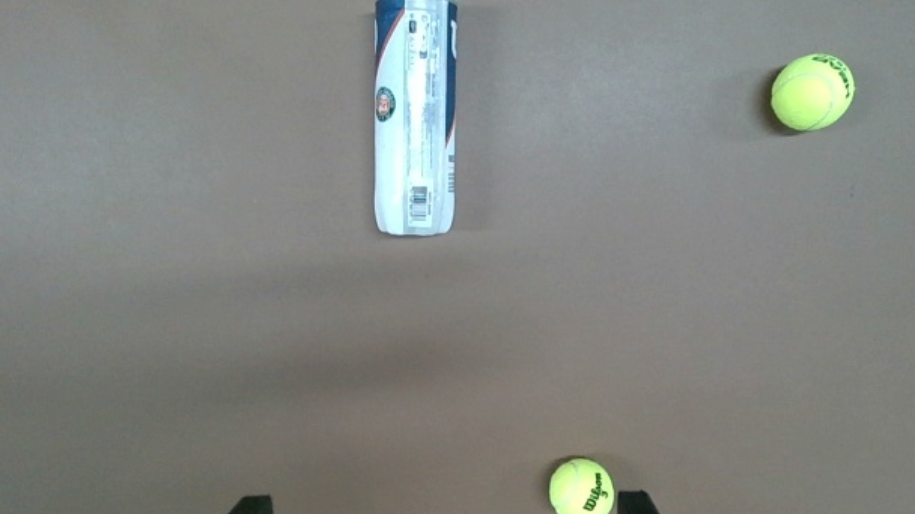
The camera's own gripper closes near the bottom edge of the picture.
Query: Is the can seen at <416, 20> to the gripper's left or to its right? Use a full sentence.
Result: The can seen at <416, 20> is positioned to the gripper's left.
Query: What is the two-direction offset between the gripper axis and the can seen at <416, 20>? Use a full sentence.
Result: Move the gripper 0.044 m to the left and 0.247 m up.
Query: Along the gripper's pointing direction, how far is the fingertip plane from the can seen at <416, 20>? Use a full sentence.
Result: Ignoring sideways offset, the can seen at <416, 20> is ahead of the fingertips along the tool axis by 0.356 m.
